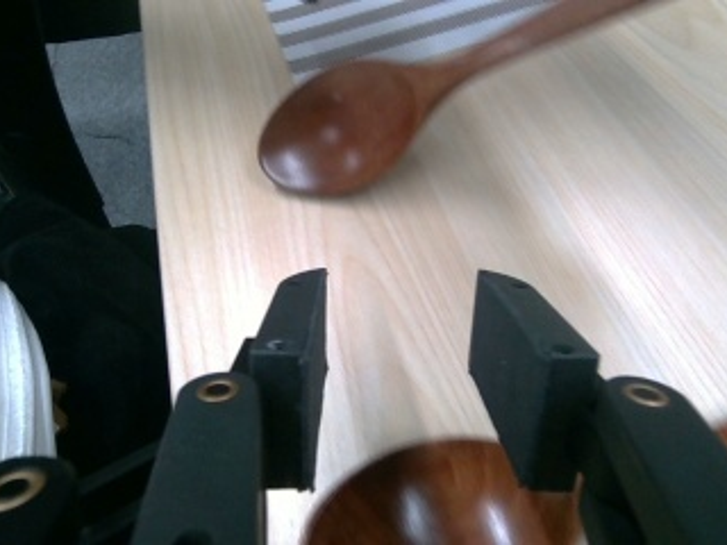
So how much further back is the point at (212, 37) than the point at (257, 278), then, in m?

0.08 meters.

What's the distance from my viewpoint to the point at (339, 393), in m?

0.15 meters.

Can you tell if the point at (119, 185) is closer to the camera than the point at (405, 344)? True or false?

False.

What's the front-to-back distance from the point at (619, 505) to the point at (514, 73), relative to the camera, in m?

0.15 meters.

